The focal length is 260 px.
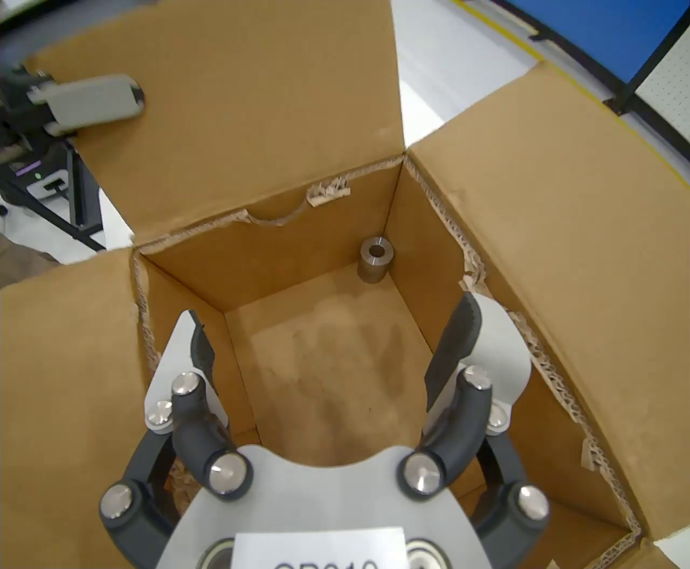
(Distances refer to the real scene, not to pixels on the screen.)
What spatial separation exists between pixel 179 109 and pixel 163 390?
0.551ft

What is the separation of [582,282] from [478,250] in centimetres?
6.7

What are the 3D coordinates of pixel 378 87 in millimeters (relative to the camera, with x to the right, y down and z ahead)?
(33, -142, 180)

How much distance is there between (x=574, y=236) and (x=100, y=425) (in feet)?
1.042

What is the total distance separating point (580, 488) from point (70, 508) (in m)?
0.309

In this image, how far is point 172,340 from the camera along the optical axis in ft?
0.324

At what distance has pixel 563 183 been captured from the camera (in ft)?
0.568

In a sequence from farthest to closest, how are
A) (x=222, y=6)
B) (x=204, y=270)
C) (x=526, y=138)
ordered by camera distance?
(x=204, y=270)
(x=526, y=138)
(x=222, y=6)

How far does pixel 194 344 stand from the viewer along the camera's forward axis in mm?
98

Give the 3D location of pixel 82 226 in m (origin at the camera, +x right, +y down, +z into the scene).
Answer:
(-0.582, -0.137, 0.586)

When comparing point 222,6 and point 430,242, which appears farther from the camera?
point 430,242

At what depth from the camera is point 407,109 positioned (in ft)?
1.550

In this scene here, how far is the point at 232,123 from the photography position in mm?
171

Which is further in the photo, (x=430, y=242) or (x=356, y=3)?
(x=430, y=242)

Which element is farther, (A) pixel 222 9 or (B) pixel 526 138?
(B) pixel 526 138

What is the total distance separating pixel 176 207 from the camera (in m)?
0.195

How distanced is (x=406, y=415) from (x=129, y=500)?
0.271m

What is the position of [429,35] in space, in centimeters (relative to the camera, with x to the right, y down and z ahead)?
(64.8, -166.6, 160.5)

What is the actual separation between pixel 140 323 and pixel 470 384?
196 mm

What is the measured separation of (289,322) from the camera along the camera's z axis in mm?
325

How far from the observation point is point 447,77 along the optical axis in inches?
57.47

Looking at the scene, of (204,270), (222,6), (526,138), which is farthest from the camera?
(204,270)

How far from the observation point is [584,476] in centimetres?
15.2
